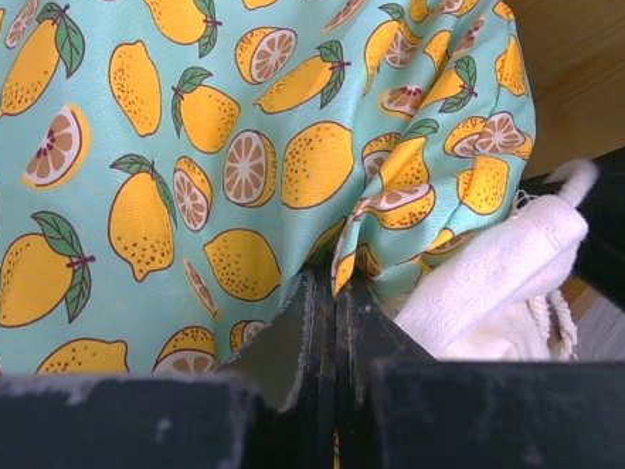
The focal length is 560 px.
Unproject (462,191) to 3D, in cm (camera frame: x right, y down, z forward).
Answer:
(3.6, -1.0, 13.0)

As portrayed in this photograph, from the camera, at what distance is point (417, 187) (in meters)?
0.130

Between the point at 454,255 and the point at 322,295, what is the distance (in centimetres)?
3.5

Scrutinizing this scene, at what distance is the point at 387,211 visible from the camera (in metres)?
0.126

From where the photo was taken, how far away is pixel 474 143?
0.144m

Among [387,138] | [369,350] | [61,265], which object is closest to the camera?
[369,350]

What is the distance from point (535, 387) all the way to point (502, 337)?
10.5 cm

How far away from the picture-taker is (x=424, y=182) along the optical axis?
134 millimetres

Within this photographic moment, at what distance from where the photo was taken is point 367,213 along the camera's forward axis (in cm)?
12.8

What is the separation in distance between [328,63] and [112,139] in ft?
0.190

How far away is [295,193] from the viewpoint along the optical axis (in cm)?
13.5

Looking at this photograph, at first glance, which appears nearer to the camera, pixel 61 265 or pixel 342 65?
pixel 61 265

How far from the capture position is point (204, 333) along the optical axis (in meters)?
0.129

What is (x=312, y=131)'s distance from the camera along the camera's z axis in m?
0.139

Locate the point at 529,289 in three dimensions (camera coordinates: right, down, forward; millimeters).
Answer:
(52, 13, 132)

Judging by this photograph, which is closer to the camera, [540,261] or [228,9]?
[540,261]

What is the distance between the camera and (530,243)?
130 millimetres

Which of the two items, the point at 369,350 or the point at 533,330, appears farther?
the point at 533,330

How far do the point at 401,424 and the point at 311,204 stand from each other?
10.3cm

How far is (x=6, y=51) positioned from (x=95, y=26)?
0.029 metres

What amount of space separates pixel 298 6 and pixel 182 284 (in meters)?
0.092

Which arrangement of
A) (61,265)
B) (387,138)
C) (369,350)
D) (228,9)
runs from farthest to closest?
(228,9) → (387,138) → (61,265) → (369,350)

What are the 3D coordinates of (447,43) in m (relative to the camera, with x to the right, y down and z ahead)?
(0.039, -0.056, 0.157)
